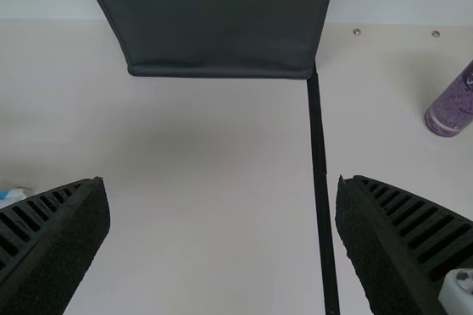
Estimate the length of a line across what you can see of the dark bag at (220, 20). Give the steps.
Real size ≈ 29.0 cm
Edges: (108, 20), (324, 20)
Apparent size = 324 − 108 = 216 px
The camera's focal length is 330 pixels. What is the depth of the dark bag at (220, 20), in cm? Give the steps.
Depth = focal length × real size ÷ apparent size = 330 × 29.0 ÷ 216 = 44.3 cm
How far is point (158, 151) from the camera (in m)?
0.48
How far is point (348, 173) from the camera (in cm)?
47.5
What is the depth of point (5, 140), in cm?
48.8
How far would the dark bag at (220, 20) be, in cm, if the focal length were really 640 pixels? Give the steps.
Depth = focal length × real size ÷ apparent size = 640 × 29.0 ÷ 216 = 85.9 cm
